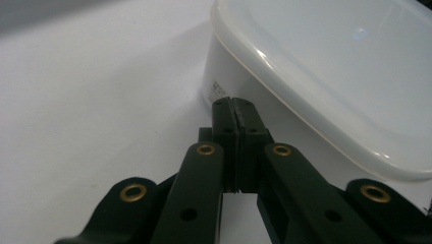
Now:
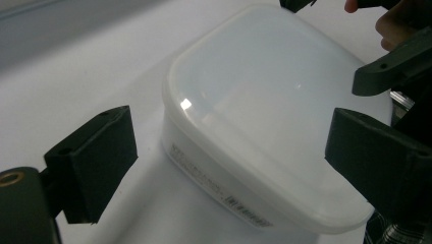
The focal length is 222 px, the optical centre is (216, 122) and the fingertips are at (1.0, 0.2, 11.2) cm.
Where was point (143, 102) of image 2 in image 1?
[181, 57]
